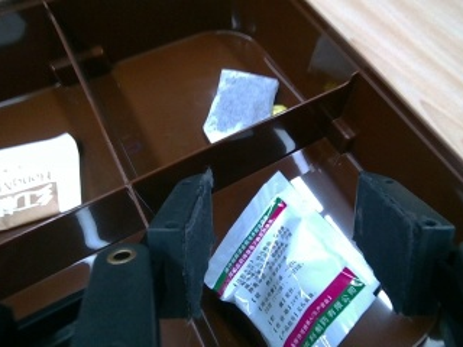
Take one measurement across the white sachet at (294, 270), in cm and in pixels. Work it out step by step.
Physical size: about 6.9 cm
Edge pixels: (247, 320), (337, 227)
Size in pixels = sqrt((337 - 247)^2 + (320 - 227)^2) = 129 px
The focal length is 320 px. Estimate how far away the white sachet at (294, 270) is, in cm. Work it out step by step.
Distance from the camera = focal length * physical size / size in pixels = 320 * 6.9 / 129 = 17.1 cm
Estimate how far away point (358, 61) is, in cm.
16.3
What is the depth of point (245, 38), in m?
0.243
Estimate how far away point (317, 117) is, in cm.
17.8
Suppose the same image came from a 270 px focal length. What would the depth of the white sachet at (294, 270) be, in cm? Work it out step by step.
Distance from the camera = focal length * physical size / size in pixels = 270 * 6.9 / 129 = 14.4 cm
